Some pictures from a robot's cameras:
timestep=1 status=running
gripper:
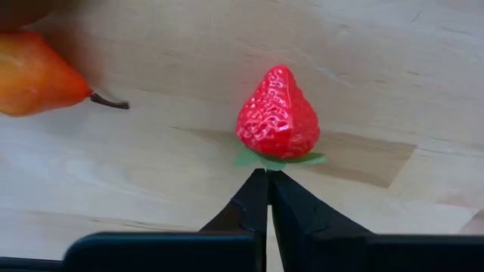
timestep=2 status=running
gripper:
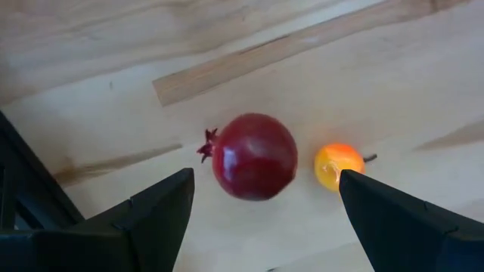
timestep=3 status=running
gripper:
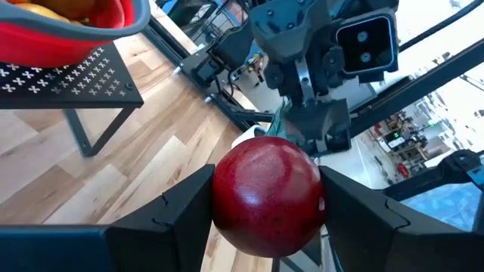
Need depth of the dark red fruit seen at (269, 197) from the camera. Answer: It's about 8.3 centimetres away.
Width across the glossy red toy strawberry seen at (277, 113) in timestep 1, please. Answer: Something like 3.2 centimetres.
